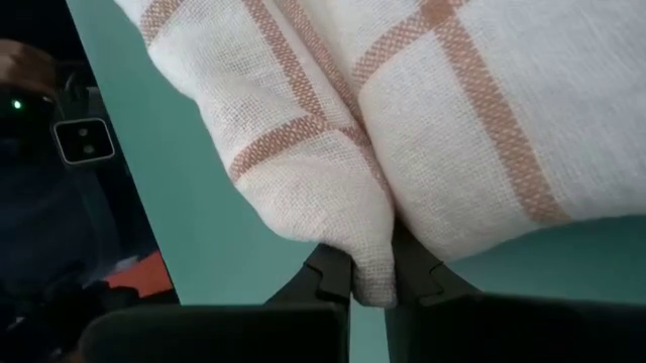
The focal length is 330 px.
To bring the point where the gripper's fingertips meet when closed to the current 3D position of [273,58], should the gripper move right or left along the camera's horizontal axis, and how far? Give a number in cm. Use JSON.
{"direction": "left", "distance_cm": 2.8}

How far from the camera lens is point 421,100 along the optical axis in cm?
9.7

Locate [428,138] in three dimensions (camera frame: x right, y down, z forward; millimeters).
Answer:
(31, -13, 98)

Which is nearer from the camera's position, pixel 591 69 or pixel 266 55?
pixel 591 69

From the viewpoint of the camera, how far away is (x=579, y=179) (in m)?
0.082

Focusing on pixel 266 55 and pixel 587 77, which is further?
pixel 266 55

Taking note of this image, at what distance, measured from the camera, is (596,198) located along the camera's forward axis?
8.2 centimetres

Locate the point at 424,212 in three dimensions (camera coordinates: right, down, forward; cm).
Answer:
(3.1, 0.9, 10.2)

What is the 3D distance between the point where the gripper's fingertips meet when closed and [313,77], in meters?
0.056

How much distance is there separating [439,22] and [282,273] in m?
0.144

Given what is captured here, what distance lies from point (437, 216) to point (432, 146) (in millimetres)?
21

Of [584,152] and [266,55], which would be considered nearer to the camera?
[584,152]

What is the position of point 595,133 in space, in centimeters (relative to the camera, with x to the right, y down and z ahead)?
(6.7, -1.2, 7.9)

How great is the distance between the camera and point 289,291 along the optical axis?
62 millimetres

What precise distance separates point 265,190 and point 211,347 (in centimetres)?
6.7

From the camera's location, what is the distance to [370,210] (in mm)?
95

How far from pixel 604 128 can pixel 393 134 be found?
0.052 metres

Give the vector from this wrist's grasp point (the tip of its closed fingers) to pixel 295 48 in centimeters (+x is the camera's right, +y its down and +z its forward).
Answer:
(-2.0, -6.4, 0.2)

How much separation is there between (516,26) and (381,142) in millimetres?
47

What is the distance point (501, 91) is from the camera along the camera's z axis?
0.088 m

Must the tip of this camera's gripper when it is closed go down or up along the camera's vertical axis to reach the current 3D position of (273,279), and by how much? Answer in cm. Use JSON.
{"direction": "down", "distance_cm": 3.8}

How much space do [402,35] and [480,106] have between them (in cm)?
3.2

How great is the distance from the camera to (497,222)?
0.094m

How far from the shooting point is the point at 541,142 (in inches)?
3.34

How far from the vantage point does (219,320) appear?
0.034 metres
